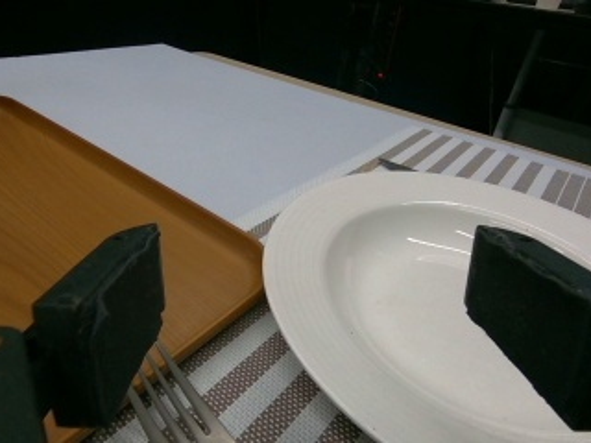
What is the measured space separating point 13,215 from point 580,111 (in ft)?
5.641

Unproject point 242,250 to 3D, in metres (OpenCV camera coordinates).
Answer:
(-0.030, 0.016, 0.230)

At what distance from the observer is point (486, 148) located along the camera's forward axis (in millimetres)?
421

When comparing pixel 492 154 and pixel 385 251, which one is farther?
pixel 492 154

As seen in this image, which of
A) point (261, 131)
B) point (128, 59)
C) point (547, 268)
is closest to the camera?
point (547, 268)

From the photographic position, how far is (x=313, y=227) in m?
0.214

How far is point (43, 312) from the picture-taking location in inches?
2.35

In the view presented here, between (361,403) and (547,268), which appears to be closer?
(547,268)

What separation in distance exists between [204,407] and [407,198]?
17.3 cm

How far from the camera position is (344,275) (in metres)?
0.208

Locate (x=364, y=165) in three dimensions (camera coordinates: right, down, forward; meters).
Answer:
(0.062, -0.050, 0.362)

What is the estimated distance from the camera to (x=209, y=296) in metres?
0.201

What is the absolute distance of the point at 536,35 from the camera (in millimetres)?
1344

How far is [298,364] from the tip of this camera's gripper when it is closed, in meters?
0.087

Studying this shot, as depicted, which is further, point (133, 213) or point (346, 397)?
point (133, 213)

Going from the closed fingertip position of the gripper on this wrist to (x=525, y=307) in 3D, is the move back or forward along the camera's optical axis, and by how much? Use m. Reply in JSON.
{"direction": "back", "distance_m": 0.034}

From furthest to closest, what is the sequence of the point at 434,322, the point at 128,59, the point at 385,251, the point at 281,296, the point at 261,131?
the point at 128,59, the point at 261,131, the point at 385,251, the point at 434,322, the point at 281,296

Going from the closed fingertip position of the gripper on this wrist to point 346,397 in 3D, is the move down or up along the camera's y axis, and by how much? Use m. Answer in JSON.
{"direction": "down", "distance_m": 0.051}

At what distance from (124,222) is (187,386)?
0.130 m

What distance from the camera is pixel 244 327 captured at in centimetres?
19.2

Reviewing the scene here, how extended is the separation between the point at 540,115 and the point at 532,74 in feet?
0.494

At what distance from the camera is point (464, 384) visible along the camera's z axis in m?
0.174

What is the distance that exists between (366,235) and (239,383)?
4.39 inches

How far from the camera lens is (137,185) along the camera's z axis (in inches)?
11.02

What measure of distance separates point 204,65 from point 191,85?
0.108 metres

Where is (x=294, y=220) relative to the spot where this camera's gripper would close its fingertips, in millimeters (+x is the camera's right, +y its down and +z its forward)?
(-5, -7, 101)

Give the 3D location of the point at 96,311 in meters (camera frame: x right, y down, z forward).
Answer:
(-0.032, 0.015, 0.064)
